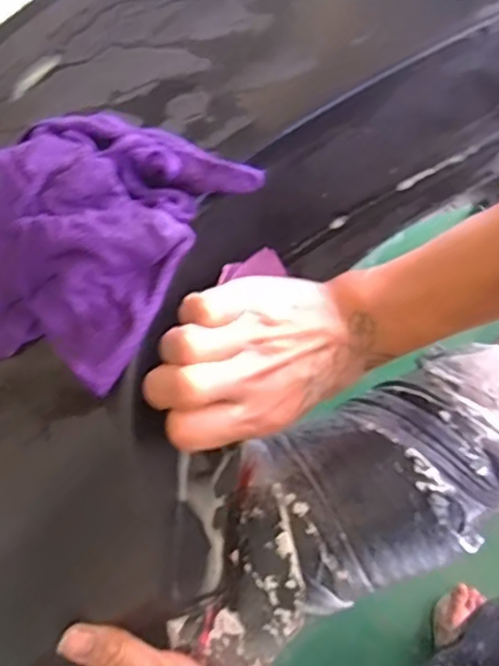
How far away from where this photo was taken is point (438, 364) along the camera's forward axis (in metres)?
0.464

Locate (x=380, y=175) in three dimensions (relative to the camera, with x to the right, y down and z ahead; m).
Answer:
(0.088, -0.105, 0.412)

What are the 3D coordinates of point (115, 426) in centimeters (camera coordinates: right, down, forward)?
(-6.9, 4.8, 32.8)

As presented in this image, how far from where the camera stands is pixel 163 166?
0.342 meters

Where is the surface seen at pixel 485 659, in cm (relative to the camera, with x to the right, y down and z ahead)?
(16.8, 23.1, 46.9)

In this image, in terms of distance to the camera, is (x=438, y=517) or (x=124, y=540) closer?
(x=124, y=540)

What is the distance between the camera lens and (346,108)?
14.18 inches

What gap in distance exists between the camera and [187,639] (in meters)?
0.387

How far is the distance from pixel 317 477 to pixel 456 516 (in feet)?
0.293

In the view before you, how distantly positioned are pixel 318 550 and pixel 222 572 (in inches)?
2.36

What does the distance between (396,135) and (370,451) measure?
204 mm

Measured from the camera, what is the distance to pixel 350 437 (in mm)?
423

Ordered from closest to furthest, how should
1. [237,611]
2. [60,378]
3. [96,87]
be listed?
[60,378] → [237,611] → [96,87]

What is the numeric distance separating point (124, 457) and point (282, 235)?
6.85 inches

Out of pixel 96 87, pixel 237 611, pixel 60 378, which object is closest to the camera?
pixel 60 378

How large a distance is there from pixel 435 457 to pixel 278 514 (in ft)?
0.358

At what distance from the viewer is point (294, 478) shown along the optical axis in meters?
0.411

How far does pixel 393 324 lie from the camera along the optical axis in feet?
1.172

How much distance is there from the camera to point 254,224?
1.290 feet

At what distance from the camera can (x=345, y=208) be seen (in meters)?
0.420

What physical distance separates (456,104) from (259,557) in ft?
1.018

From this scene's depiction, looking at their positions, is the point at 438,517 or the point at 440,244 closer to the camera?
the point at 440,244

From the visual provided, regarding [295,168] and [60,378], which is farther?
[295,168]
